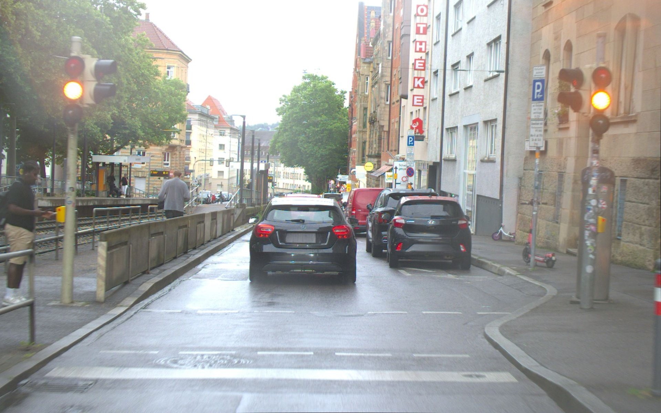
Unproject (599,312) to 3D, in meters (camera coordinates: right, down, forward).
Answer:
(3.07, 1.24, 13.38)

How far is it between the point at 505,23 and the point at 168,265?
2316 centimetres

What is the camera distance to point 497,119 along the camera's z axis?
41.5 metres

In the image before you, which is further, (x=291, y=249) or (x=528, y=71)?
(x=528, y=71)

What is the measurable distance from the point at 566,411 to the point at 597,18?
67.2 ft

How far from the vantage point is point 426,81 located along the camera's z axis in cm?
5754

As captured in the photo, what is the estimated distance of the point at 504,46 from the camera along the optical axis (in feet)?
133

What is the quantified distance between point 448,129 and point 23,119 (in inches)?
1349

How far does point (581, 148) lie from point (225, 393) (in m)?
21.0

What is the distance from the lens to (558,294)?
16.3 m

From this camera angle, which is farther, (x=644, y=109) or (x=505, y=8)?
(x=505, y=8)

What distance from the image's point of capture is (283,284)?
18.6 m

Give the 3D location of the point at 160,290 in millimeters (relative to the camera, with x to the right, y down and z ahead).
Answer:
(-2292, 1199, 16155)

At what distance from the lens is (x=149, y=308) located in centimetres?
1361

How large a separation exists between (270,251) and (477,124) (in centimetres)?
2917

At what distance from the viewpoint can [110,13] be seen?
6056 cm

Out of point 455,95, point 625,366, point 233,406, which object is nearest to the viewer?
point 233,406

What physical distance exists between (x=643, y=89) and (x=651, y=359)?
48.9 feet

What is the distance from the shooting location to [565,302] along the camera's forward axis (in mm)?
14818

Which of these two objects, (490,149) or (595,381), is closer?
(595,381)

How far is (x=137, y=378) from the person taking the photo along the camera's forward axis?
8.62 metres

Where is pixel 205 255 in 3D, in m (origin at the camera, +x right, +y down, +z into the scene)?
(-2.43, 1.04, 23.41)

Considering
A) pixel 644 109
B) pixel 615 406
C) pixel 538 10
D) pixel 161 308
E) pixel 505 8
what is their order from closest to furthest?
pixel 615 406, pixel 161 308, pixel 644 109, pixel 538 10, pixel 505 8
